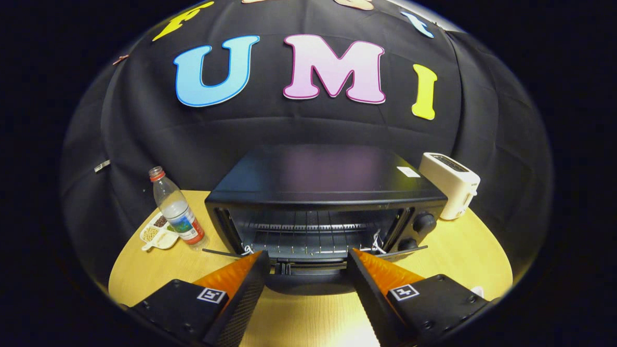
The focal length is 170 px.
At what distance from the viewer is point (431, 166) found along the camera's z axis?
41.1cm

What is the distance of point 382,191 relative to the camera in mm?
197

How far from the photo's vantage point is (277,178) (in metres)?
0.220

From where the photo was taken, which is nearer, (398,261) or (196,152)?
(398,261)

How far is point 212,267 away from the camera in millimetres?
272

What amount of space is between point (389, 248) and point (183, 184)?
756 millimetres

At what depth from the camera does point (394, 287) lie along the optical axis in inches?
2.65

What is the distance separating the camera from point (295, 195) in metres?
0.186

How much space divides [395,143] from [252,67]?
614mm

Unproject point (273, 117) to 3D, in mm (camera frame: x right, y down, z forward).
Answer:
(-113, -207, 504)

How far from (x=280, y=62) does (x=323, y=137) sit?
1.099 feet

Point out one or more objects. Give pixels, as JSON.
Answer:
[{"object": "toaster oven", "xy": [325, 209]}]

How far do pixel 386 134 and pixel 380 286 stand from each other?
0.615 m

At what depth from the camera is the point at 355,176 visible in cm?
23.0

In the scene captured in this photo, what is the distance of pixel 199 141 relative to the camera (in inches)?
19.61

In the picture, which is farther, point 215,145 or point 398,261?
point 215,145

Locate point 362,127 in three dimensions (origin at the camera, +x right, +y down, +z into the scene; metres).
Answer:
(0.190, -0.191, 0.551)

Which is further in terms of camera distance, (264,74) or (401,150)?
(401,150)
